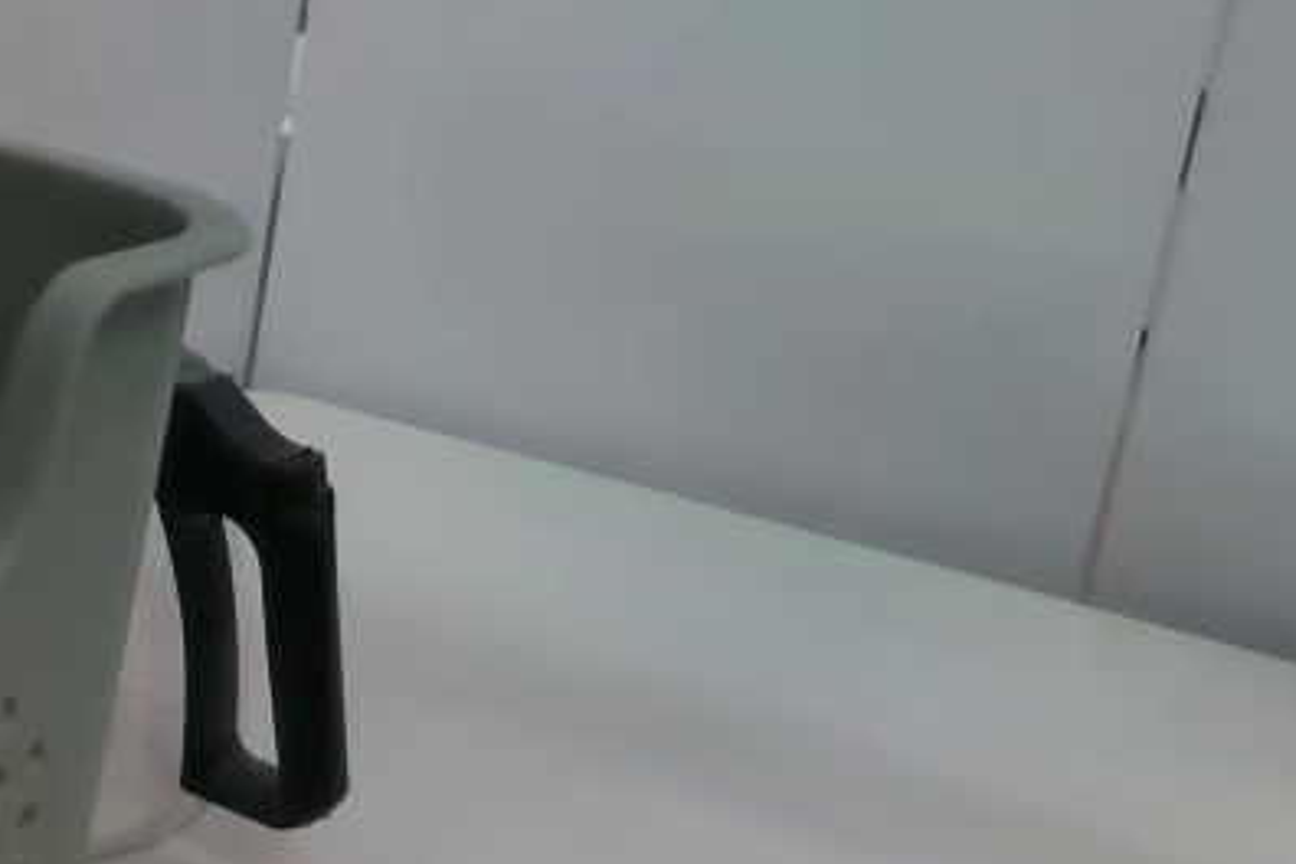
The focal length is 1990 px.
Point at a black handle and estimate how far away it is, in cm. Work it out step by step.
Position in the image: (230, 466)
Opposite edges: (239, 391), (264, 822)
Span in the image = √((264 − 239)² + (822 − 391)²) = 432 px
Real span ≈ 10.5 cm
Distance from the camera = focal length × real span / span in the image = 1990 × 10.5 / 432 = 48.4 cm
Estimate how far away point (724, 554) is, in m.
0.799
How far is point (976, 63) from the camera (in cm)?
82.9
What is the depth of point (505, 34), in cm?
87.0
